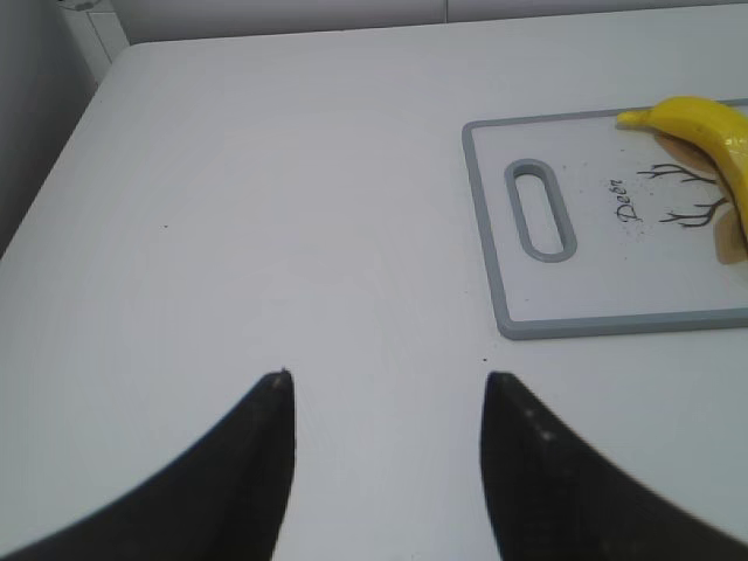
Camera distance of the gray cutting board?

about 17.1 inches

